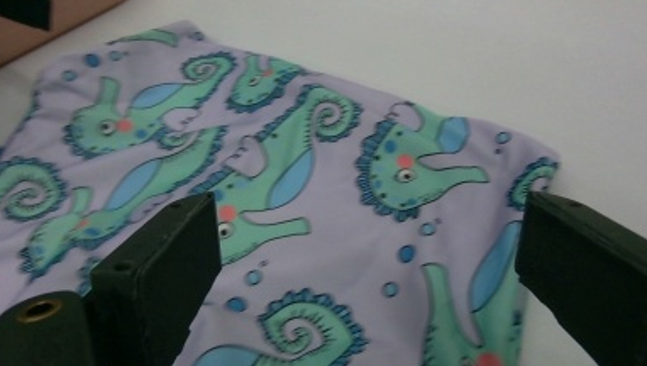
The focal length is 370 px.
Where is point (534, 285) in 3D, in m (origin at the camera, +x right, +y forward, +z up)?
(0.053, 0.090, -0.026)

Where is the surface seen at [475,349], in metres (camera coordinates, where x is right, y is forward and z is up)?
(0.054, 0.128, -0.059)

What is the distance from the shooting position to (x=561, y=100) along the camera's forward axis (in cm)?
20.5

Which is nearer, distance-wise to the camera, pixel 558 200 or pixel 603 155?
pixel 558 200

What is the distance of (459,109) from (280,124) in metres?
0.10

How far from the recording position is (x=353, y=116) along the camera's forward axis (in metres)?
0.19

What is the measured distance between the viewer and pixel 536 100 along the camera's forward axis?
0.21 meters

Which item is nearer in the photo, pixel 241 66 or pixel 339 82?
pixel 339 82

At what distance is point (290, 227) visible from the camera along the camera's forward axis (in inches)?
6.74

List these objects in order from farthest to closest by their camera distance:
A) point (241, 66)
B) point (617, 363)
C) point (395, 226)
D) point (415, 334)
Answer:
1. point (241, 66)
2. point (395, 226)
3. point (415, 334)
4. point (617, 363)

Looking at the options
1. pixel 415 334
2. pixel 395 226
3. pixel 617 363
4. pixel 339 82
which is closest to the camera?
pixel 617 363

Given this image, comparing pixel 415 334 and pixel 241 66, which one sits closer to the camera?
pixel 415 334

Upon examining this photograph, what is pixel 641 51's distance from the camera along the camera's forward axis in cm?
22.1

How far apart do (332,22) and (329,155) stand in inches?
6.07

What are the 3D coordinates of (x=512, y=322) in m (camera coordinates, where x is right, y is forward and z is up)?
(0.068, 0.130, -0.050)

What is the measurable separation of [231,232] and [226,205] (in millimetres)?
15

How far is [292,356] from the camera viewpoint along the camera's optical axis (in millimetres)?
134

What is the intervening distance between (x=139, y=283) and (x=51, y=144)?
0.651 ft

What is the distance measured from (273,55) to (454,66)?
0.426ft

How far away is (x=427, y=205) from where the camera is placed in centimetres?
16.6

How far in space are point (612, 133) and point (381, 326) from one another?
0.16m

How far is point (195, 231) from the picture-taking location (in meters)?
0.09

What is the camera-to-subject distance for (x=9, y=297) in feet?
0.57
